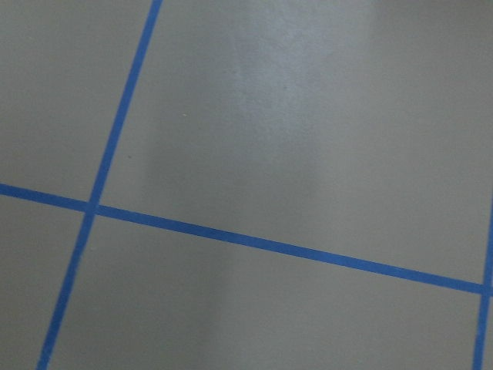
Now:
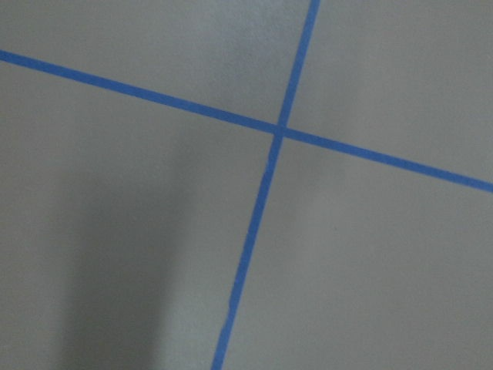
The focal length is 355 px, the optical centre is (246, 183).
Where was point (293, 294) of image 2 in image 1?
out of view
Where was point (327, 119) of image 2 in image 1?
out of view
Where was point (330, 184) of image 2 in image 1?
out of view
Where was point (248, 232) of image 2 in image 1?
out of view
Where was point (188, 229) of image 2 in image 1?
out of view
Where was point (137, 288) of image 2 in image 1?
out of view
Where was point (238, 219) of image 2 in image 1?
out of view
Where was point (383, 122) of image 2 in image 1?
out of view
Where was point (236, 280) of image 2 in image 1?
out of view
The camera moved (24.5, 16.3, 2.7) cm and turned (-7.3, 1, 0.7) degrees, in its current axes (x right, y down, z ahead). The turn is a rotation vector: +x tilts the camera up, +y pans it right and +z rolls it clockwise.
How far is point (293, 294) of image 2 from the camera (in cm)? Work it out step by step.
Match in image 1: out of view, so can't triangulate
Depth by eye ~ 35.0 cm
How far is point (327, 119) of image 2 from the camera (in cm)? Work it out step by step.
Match in image 1: out of view, so can't triangulate
Depth by eye ~ 35.7 cm
